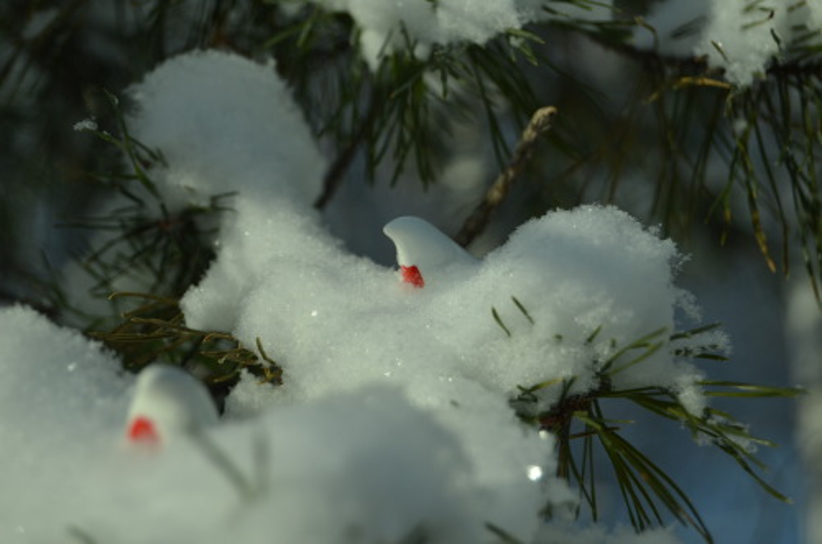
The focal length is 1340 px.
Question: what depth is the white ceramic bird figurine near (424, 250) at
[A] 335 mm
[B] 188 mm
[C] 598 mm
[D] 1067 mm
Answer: [A]

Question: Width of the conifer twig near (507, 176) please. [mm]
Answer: 4 mm

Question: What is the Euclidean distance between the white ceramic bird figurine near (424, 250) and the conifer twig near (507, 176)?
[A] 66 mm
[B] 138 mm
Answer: [A]

